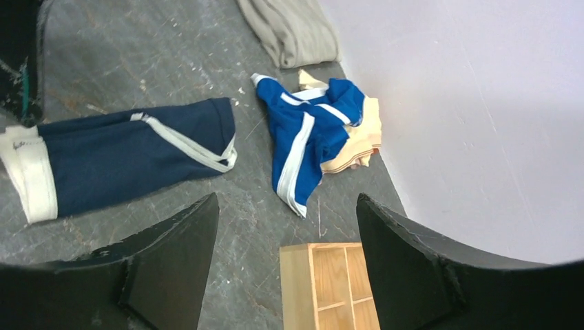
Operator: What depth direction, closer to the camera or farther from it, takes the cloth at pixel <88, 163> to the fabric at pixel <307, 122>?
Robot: Farther
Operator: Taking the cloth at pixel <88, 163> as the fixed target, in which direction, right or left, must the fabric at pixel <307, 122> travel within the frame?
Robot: Left
